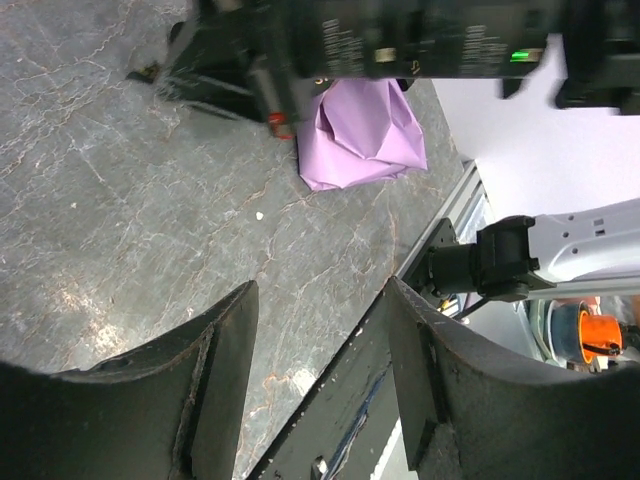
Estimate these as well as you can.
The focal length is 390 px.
### Estimate depth: point (41, 25). Round it.
0.22 metres

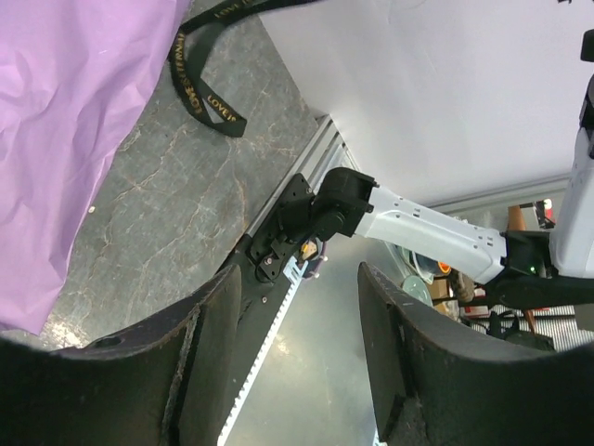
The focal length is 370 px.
### Estimate depth: point (577, 292). Round it.
0.43 metres

